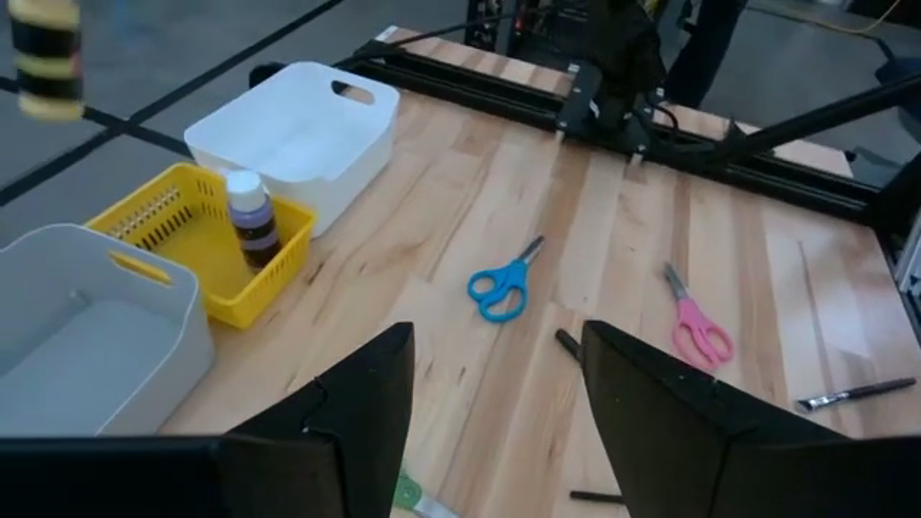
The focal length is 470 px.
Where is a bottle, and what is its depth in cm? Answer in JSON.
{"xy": [248, 194], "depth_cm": 35.5}
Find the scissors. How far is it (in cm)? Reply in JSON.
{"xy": [510, 275], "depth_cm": 45.3}
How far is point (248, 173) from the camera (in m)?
0.362
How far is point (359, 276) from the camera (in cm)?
43.9
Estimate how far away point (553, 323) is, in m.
0.428
